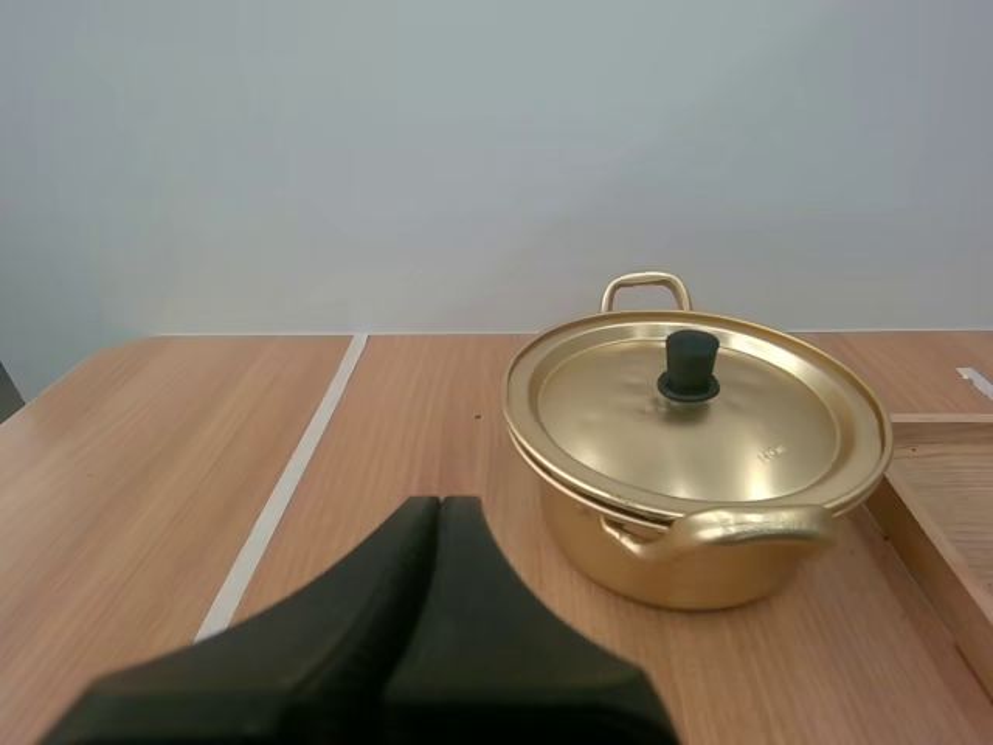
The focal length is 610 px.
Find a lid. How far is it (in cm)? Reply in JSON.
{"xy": [667, 415], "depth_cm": 26.1}
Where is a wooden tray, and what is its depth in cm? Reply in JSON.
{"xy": [933, 505], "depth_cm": 30.1}
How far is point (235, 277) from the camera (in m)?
0.483
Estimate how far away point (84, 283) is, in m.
0.491
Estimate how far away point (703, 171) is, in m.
0.423
